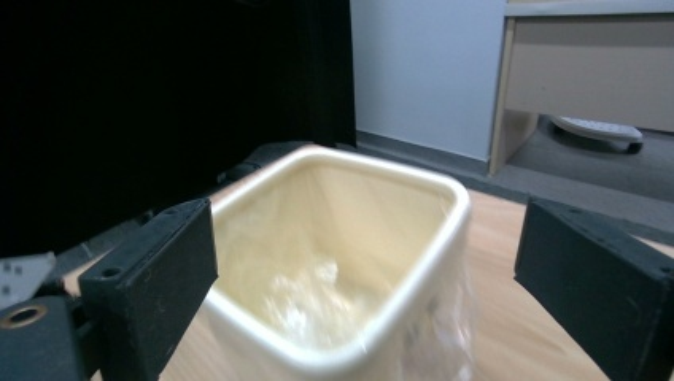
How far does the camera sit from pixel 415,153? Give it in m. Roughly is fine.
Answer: 1.9 m
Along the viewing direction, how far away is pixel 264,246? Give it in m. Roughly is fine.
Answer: 0.3 m
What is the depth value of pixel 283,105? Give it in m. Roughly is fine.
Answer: 1.3 m
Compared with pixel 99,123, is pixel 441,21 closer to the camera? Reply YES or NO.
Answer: NO
